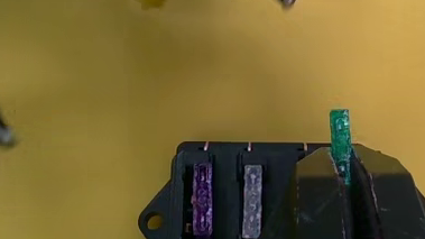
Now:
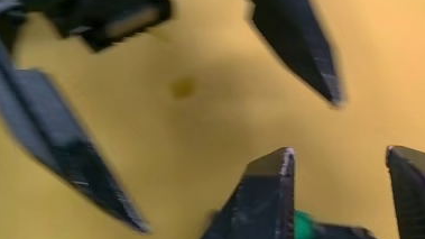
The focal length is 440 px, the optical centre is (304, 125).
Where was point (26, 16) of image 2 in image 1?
out of view
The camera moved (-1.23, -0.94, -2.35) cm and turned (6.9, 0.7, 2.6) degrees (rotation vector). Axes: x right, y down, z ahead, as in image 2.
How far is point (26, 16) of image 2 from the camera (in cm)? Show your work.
Same point in image 1: out of view, so can't triangulate
Estimated depth ≈ 12.5 cm
